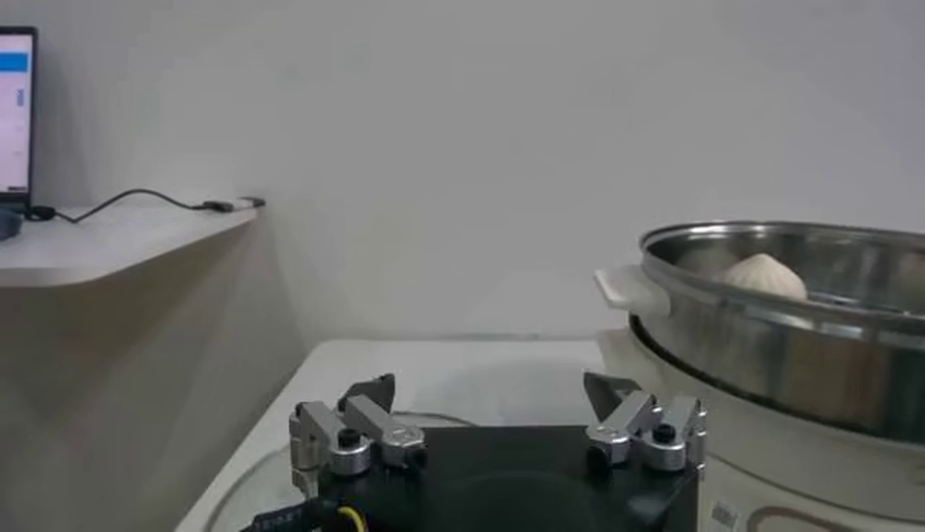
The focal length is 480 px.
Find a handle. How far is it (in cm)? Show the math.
Position in the image: (630, 292)
Edges: (600, 290), (664, 290)
Size in pixels = 664 - 600 = 64 px
Real size: about 4.8 cm
Depth = focal length * real size / size in pixels = 480 * 4.8 / 64 = 36.0 cm
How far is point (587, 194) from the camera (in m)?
0.705
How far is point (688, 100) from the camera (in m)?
0.661
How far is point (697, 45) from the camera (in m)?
0.641
